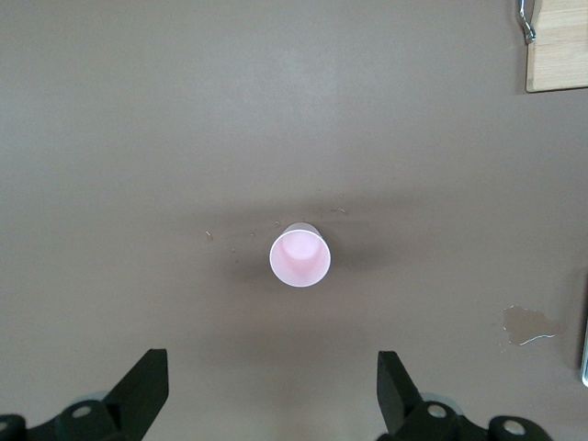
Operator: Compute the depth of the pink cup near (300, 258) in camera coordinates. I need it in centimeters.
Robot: 53.3 centimeters
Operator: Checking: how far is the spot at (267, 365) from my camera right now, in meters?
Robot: 0.589 meters
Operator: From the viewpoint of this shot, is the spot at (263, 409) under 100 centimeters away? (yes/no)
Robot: Yes
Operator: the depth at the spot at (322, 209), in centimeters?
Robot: 52.2 centimeters
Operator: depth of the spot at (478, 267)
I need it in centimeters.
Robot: 54.0 centimeters
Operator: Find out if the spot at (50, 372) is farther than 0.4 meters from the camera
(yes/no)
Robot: Yes
